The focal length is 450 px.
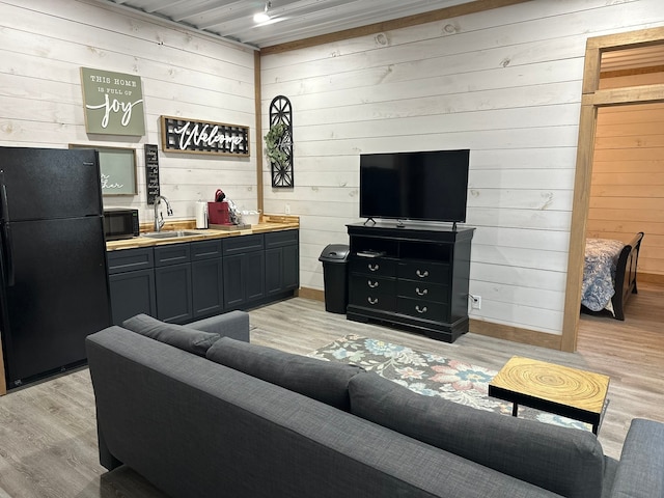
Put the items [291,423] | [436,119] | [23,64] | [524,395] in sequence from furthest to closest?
[436,119]
[23,64]
[524,395]
[291,423]

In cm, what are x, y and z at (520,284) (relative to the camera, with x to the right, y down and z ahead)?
(172, 33, 412)

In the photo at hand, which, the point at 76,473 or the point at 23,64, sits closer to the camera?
the point at 76,473

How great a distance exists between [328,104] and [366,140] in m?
0.68

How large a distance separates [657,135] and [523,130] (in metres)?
3.72

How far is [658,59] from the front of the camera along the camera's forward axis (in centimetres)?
573

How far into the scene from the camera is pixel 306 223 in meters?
5.55

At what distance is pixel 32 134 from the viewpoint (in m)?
3.74

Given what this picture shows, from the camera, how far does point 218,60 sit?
5188 mm

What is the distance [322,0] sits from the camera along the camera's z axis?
13.5 feet

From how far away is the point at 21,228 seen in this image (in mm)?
3031

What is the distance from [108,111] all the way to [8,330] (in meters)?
2.14

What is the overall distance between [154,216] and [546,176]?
378 cm

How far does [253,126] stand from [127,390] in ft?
14.2

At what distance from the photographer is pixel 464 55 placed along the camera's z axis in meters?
4.19

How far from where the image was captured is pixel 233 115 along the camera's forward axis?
5.43m

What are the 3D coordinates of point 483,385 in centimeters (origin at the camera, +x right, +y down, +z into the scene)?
(109, 98, 323)

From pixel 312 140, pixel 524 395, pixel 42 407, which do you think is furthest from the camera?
pixel 312 140

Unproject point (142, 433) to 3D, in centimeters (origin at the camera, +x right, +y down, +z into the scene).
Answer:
(-81, 79, 193)

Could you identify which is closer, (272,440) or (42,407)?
(272,440)

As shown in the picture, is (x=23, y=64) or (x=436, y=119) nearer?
(x=23, y=64)

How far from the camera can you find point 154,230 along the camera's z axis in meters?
4.64

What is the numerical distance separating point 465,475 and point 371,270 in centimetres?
350
